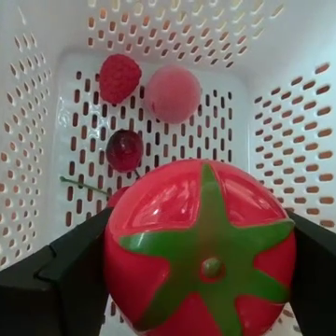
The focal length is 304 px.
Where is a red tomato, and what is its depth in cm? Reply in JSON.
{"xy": [197, 247], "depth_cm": 7.4}
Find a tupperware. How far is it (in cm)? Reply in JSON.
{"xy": [19, 140], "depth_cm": 12.4}
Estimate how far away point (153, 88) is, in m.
0.177
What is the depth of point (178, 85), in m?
0.173
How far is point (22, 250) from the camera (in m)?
0.137
